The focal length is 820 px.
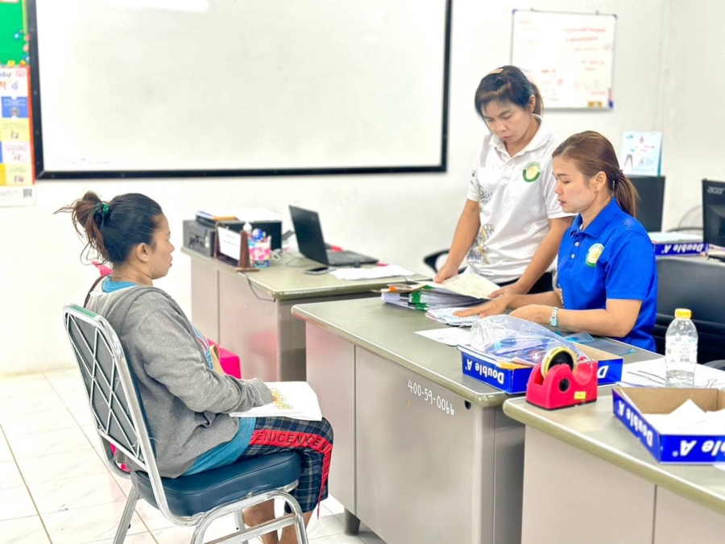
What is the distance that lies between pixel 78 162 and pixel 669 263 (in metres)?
3.00

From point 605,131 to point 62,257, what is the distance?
3.64 m

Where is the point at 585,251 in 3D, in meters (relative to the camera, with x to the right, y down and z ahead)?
(0.63, -0.06, 2.30)

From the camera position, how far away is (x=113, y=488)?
120 inches

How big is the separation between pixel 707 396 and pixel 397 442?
924 millimetres

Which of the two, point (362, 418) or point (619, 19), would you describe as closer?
point (362, 418)

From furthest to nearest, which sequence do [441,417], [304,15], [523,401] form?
[304,15] > [441,417] > [523,401]

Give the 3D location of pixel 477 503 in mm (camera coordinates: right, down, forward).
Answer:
(273, 550, 1942)

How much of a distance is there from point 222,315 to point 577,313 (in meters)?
1.98

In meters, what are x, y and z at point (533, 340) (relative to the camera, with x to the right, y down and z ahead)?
(0.41, 0.17, 1.98)

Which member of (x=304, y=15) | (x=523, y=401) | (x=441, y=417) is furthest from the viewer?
(x=304, y=15)

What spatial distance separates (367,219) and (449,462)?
316 centimetres

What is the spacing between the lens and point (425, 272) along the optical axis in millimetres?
5469

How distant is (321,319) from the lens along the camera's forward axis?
256 cm

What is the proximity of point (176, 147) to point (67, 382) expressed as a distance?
55.3 inches

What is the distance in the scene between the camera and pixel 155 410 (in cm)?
189

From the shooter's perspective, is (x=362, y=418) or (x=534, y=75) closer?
(x=362, y=418)

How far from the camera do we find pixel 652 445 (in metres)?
1.46

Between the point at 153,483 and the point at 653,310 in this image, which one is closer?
the point at 153,483

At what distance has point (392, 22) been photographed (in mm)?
4918

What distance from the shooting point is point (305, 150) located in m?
4.84

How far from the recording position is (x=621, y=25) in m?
5.54

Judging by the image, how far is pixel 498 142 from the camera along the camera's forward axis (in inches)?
117
